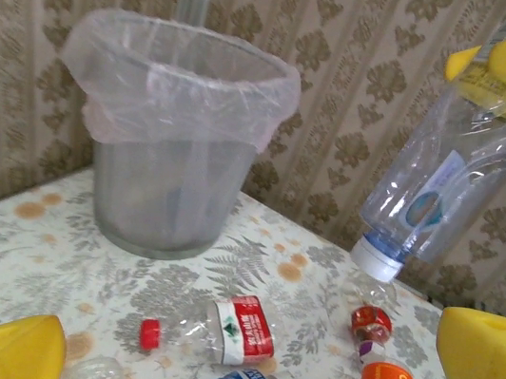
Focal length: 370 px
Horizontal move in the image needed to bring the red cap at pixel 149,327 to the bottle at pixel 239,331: right.
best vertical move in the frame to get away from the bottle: up
